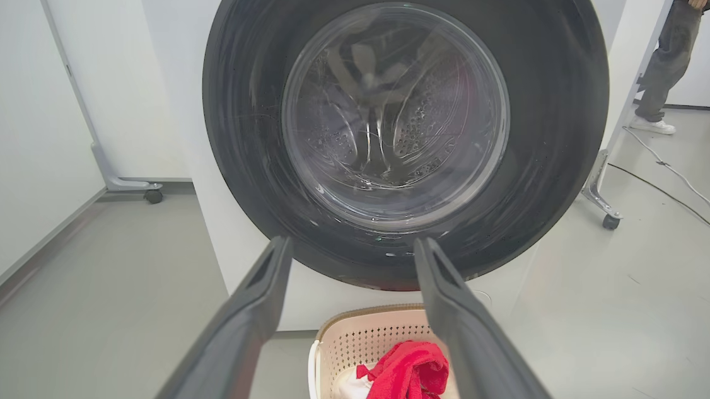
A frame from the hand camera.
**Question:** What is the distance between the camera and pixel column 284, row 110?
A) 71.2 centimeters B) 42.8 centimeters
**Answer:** B)

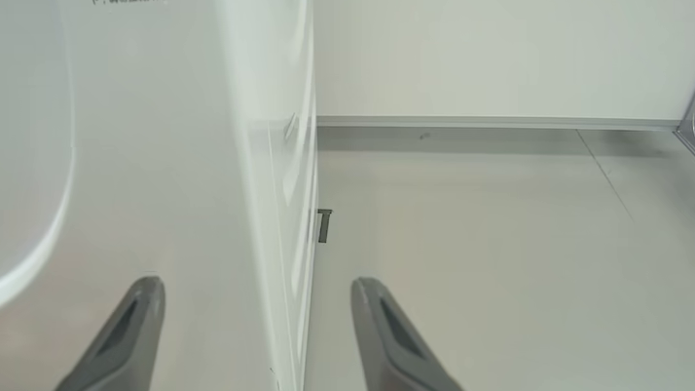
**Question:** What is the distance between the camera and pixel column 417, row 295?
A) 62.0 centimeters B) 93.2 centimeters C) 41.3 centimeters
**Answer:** A)

